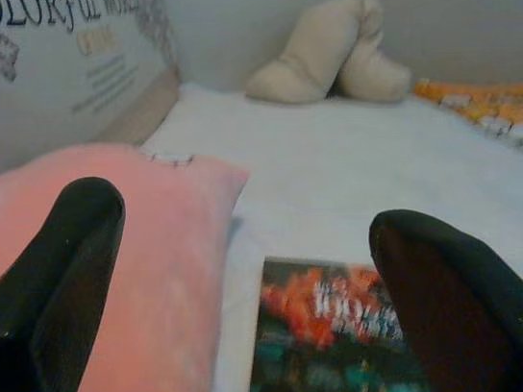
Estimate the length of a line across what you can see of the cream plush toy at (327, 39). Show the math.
Real size: about 24.2 cm
Edge pixels: (327, 1), (328, 89)
Apparent size = sqrt((328 - 327)^2 + (89 - 1)^2) = 88 px
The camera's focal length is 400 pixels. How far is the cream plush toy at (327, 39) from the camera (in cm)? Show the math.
Depth = focal length * real size / apparent size = 400 * 24.2 / 88 = 110.0 cm
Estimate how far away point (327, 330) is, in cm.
36.4
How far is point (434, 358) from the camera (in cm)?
7.8
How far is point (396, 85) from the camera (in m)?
1.070
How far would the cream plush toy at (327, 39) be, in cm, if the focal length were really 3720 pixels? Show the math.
Depth = focal length * real size / apparent size = 3720 * 24.2 / 88 = 1023.0 cm
